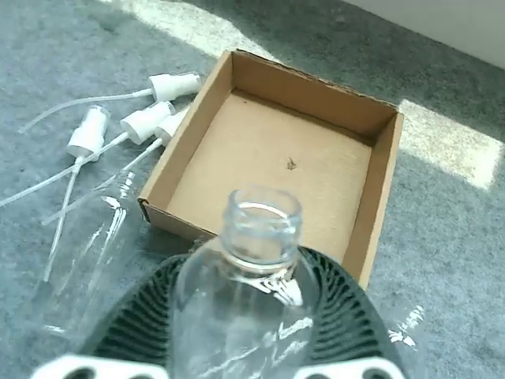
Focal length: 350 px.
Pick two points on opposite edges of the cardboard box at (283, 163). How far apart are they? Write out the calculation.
Actual size ≈ 15.4 cm
Edges: (176, 134), (388, 192)
Apparent size = √((388 - 176)² + (192 - 134)²) = 220 px
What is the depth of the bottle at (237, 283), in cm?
9.9
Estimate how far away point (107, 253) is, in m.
0.25
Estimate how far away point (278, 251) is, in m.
0.10
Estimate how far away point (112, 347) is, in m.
0.08
